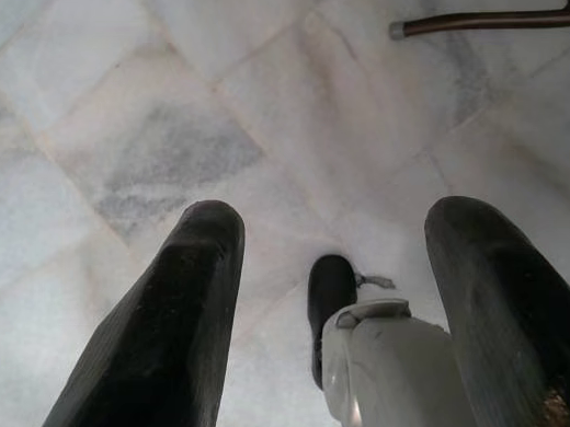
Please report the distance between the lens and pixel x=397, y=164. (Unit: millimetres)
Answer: 662 millimetres, roughly.
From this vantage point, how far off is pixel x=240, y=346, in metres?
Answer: I'd estimate 0.667 metres.
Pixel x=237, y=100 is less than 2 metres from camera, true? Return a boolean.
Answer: True
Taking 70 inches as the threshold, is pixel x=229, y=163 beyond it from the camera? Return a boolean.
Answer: False
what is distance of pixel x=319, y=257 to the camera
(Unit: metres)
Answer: 0.665 metres or so.
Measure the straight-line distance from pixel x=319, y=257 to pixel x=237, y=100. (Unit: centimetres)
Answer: roughly 26.3 centimetres
